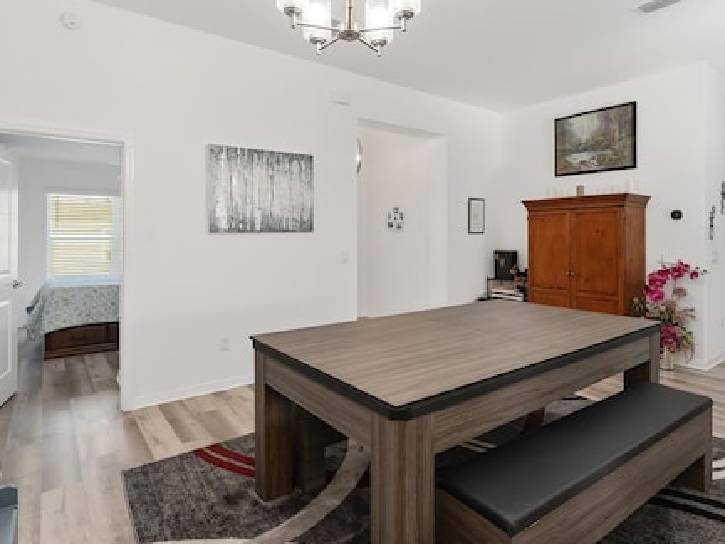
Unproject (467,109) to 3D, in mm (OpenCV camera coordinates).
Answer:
(1302, -2014, 5398)

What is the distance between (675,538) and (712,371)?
9.46 feet

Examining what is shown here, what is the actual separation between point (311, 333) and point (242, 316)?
1.75m

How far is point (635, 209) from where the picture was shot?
4214mm

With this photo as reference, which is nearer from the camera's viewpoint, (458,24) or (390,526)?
(390,526)

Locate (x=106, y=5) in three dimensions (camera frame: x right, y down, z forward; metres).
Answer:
(-1.80, -1.89, 3.13)

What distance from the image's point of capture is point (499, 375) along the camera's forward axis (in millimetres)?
1589

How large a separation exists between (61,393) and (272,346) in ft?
8.74

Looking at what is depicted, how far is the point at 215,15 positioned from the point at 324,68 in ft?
3.84

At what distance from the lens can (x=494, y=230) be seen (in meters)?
5.78

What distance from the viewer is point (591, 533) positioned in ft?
5.05

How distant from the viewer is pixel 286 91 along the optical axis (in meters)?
3.93

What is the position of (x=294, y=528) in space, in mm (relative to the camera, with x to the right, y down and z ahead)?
(-288, 1092, 2028)

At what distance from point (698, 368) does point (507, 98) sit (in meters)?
3.39

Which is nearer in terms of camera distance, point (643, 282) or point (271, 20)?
point (271, 20)

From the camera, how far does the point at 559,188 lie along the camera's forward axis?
5.10m

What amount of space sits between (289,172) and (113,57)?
153 centimetres

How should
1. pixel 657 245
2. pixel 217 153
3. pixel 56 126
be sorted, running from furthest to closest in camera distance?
pixel 657 245
pixel 217 153
pixel 56 126

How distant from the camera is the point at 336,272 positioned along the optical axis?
4372mm

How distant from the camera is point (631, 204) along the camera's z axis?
4.15 metres

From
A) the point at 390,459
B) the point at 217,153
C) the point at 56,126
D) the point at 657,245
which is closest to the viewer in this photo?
the point at 390,459

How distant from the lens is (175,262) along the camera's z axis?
138 inches

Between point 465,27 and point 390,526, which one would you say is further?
point 465,27
